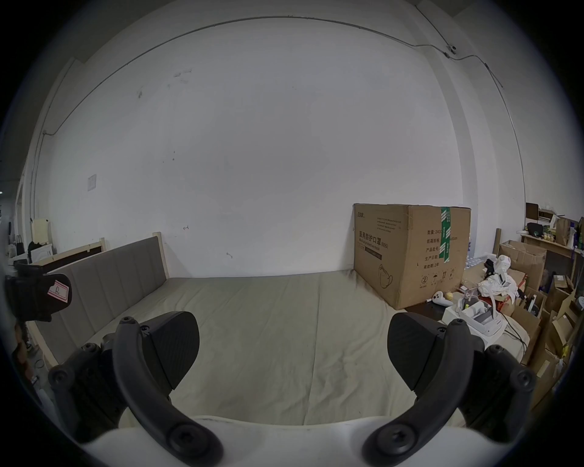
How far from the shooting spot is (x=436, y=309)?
59.0 centimetres

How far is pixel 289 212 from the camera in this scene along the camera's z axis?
3.856 feet

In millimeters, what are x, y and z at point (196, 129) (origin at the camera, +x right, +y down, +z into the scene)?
(-724, -788, 1023)

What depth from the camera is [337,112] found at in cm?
107.2

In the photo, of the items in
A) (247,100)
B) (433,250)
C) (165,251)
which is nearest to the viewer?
(433,250)

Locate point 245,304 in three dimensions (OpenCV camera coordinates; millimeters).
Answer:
(-240, 366, 835)

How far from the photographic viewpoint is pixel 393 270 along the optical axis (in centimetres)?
72.7

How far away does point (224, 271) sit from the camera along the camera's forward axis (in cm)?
120.7

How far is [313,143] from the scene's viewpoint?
43.55 inches

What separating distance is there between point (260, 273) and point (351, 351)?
0.864m

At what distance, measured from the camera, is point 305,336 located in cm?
58.8

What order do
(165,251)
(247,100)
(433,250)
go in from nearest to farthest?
1. (433,250)
2. (247,100)
3. (165,251)

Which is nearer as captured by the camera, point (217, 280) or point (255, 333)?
point (255, 333)

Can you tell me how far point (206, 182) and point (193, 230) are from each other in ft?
1.176

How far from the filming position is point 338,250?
4.079 feet

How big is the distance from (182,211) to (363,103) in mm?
1659

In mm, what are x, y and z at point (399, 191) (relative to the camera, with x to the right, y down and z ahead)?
(861, -340, 1193)

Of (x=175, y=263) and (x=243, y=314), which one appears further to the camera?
(x=175, y=263)

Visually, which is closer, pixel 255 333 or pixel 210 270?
pixel 255 333

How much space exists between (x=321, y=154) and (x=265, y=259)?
33.25 inches

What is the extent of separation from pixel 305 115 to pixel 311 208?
0.701 m

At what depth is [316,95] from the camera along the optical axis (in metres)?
1.040

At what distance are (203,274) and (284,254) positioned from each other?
653 millimetres
